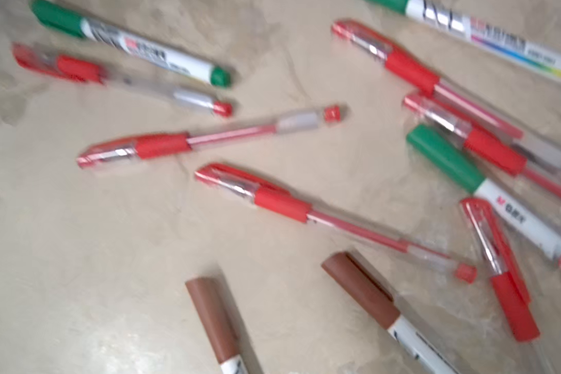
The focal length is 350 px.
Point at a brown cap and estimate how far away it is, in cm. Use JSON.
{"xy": [204, 292], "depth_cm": 17.7}
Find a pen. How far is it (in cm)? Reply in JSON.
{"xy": [218, 176], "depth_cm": 18.6}
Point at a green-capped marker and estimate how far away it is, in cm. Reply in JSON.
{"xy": [531, 55], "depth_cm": 17.5}
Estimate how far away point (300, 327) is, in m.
0.175
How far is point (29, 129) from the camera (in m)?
0.215
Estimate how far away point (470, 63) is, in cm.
18.8
